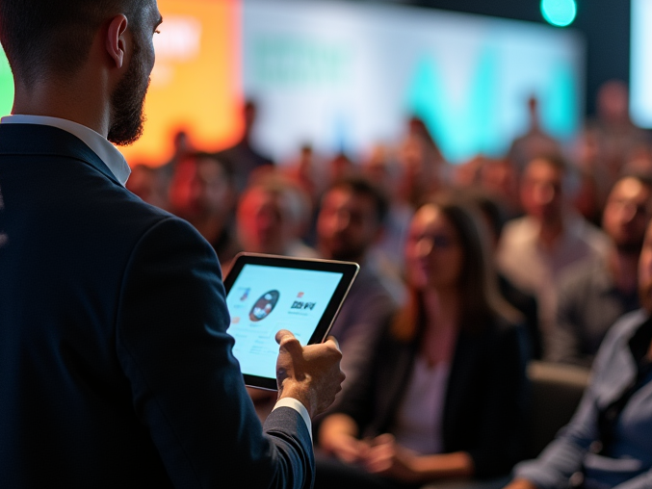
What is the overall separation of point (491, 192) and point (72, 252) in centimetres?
568

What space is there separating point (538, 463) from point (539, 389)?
16.0 inches

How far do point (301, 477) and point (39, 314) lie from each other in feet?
1.23

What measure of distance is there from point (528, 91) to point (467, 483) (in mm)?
11127

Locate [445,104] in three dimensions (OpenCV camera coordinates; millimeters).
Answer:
(1395, -1641, 11859)

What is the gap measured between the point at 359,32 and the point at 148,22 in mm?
9506

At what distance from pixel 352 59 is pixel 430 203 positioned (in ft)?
24.4

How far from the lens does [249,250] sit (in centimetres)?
452

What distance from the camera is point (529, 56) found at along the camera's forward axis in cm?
1338

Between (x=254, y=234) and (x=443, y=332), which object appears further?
(x=254, y=234)

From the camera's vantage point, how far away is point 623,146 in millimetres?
9534

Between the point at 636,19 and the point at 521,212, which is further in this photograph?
the point at 636,19

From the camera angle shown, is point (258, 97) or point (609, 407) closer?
point (609, 407)

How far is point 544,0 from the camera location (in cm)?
1410

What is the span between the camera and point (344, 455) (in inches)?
116

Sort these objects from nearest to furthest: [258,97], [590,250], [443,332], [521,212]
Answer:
[443,332]
[590,250]
[521,212]
[258,97]

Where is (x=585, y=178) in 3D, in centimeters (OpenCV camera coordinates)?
(149, -38, 590)

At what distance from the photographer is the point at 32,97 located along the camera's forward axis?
120cm

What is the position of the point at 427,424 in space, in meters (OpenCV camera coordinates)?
(0.30, 0.54, 3.05)

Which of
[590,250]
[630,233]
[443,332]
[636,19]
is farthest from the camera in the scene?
[636,19]

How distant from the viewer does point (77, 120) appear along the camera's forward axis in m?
1.19

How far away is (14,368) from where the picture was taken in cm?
113

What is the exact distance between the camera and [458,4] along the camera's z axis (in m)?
15.0
